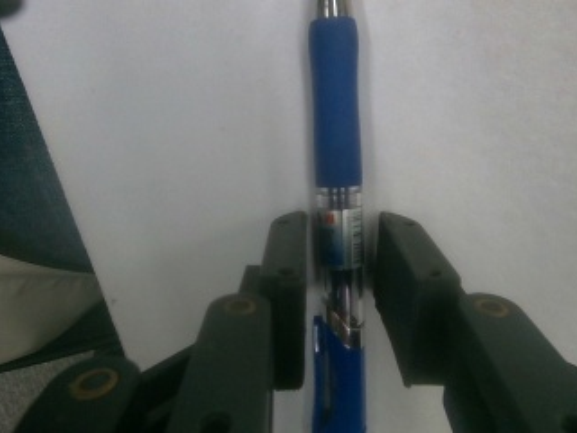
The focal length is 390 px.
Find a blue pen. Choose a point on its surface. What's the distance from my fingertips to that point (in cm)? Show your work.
Where the fingertips would meet: pixel (336, 239), depth ~ 11.2 cm
Blue pen: pixel (339, 354), depth ~ 9.0 cm
Ahead = object depth - fingertip depth = 9.0 - 11.2 = -2.2 cm
Right of the fingertips ~ -0.1 cm
Down from the fingertips ~ 2.5 cm
Total distance = sqrt(ahead**2 + right**2 + down**2) = sqrt((-2.2)**2 + (-0.1)**2 + 2.5**2) = 3.3 cm
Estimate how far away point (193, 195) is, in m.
0.107
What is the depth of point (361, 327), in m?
0.091
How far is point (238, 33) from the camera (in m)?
0.098
